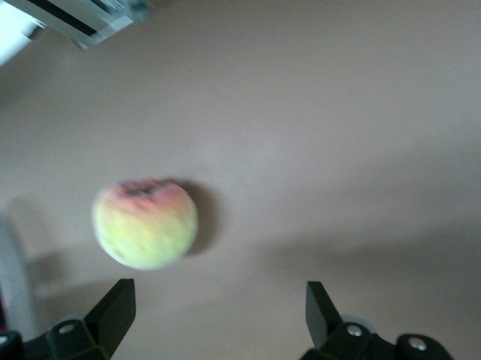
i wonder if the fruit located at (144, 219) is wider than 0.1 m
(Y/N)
N
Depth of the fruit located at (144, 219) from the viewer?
about 0.211 m
